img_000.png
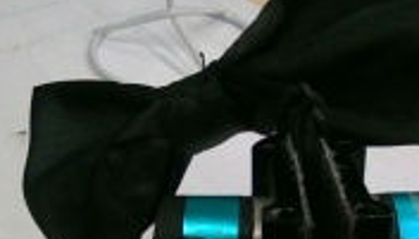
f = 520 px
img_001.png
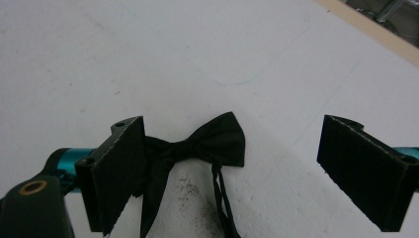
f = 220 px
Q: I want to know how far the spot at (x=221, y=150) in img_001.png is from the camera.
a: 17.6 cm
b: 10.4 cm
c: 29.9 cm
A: a
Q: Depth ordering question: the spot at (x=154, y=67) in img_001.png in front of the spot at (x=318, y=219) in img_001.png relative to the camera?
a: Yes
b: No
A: b
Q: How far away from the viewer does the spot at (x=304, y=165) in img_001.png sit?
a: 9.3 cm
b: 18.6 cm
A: b
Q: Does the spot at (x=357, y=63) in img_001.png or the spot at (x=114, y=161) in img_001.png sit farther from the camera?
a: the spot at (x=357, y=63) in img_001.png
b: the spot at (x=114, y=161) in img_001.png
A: a
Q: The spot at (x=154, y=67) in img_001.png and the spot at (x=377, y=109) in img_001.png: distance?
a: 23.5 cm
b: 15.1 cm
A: a
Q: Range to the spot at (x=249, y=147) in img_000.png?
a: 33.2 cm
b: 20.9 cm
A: a
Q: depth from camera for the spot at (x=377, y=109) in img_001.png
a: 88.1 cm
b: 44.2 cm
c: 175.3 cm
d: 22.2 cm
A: d
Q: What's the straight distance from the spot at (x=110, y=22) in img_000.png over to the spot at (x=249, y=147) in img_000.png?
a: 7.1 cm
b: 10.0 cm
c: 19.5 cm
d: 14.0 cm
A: c
